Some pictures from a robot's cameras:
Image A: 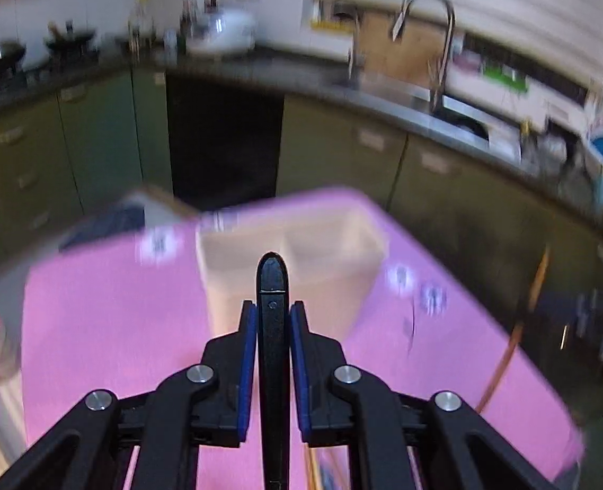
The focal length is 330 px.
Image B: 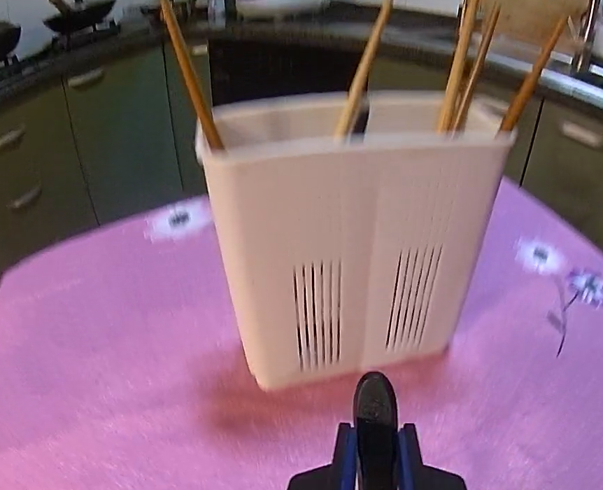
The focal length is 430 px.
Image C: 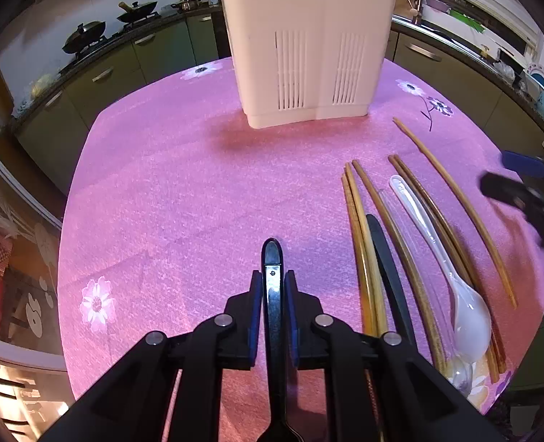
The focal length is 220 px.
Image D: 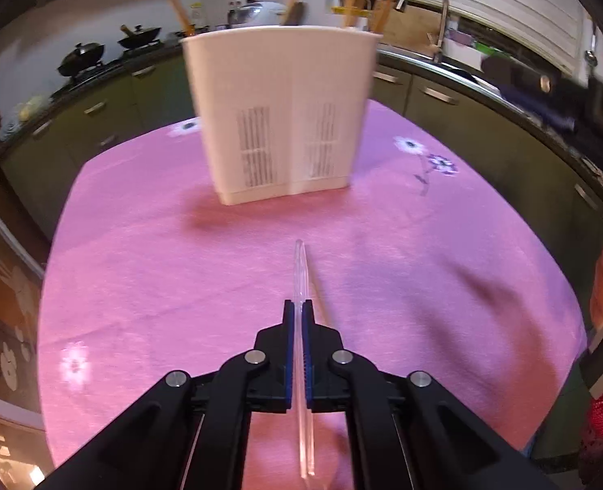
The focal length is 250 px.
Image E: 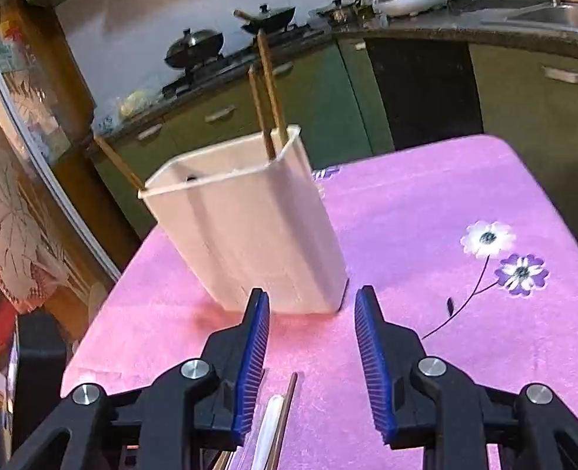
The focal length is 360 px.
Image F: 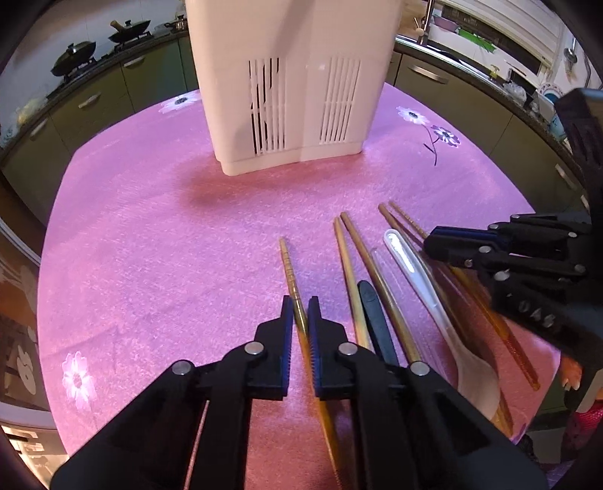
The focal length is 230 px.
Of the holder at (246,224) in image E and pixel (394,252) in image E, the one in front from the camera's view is the holder at (246,224) in image E.
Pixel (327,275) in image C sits 5.1 in from the camera.
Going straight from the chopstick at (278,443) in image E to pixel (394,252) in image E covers 8.4 in.
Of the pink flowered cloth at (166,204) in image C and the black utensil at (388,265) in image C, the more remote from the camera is the pink flowered cloth.
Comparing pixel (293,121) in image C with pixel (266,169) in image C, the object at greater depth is pixel (293,121) in image C.
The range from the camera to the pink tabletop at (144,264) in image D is 7.3 in.
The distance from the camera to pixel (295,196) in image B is 7.0 in.
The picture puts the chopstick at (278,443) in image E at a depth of 9.4 in.
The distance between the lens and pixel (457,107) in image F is 20.3 in.
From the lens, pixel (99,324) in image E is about 17.6 in away.
